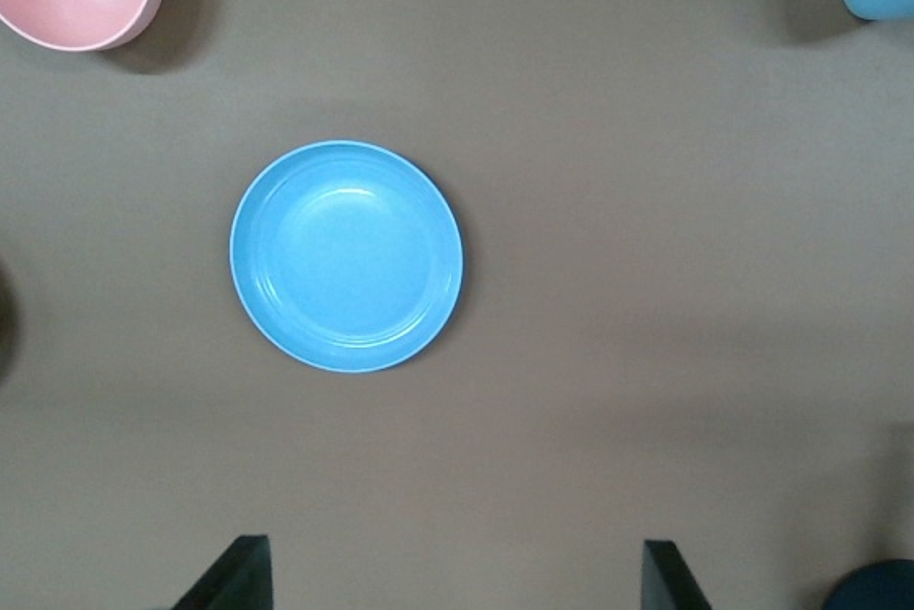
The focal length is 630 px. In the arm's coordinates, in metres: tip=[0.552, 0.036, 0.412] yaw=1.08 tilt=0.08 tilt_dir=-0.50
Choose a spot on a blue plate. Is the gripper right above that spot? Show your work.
Blue plate: pixel (346, 256)
Spot straight below the gripper: (488, 301)
Offset right in the image ≈ -0.123 m
Offset up in the image ≈ 0.042 m
Image right, in the arm's axes = (cos(yaw), sin(yaw)) = (cos(1.08), sin(1.08)) = (0.471, 0.882)
Image up, in the arm's axes = (-sin(yaw), cos(yaw)) = (-0.882, 0.471)
Move = offset right · image right + offset up · image up = -0.123 · (0.471, 0.882) + 0.042 · (-0.882, 0.471) = (-0.095, -0.089) m
Target = tip + move = (0.552, 0.036) + (-0.095, -0.089) = (0.457, -0.053) m
Length of the move = √((-0.095)² + (-0.089)²) = 0.130 m
Lined up (within 0.02 m)? 0.130 ≥ 0.02, so no
